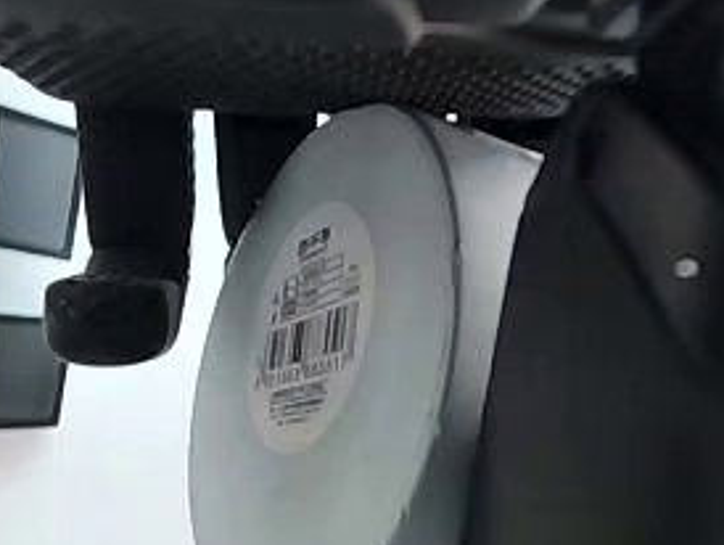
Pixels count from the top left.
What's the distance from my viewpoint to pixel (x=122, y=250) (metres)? Approximately 0.138 metres.
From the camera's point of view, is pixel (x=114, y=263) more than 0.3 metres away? no
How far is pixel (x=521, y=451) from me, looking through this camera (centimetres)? Somewhere near 6.2 centimetres.
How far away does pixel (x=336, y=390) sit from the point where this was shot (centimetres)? I'd say 8.3 centimetres.
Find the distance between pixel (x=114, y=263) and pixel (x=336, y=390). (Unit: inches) Estimated: 2.7 inches.
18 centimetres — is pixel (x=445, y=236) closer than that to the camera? yes
